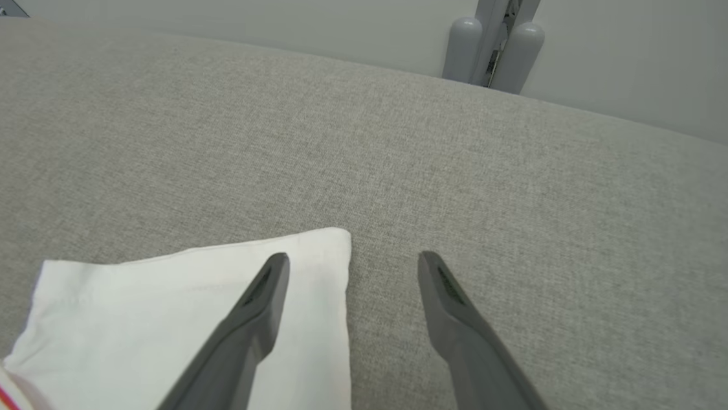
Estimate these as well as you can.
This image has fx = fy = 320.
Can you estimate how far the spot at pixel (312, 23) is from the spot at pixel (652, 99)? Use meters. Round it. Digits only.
0.45
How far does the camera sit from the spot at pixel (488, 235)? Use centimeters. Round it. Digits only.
15
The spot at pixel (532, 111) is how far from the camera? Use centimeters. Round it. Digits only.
20
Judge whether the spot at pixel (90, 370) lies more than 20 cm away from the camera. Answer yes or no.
no
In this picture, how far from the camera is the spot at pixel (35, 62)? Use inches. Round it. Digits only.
9
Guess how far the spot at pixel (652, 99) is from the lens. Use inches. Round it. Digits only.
16
